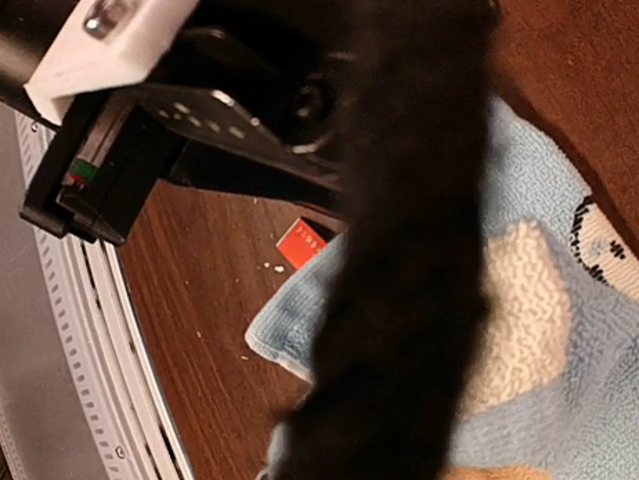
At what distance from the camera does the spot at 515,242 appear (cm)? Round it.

13 centimeters.

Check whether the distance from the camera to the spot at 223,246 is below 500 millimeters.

Yes

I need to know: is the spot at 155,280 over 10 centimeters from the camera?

Yes

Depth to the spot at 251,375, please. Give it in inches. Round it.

Its depth is about 9 inches.

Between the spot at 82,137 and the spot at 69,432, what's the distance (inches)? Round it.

Approximately 15 inches.

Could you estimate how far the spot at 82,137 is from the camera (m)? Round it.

I'd say 0.10 meters.

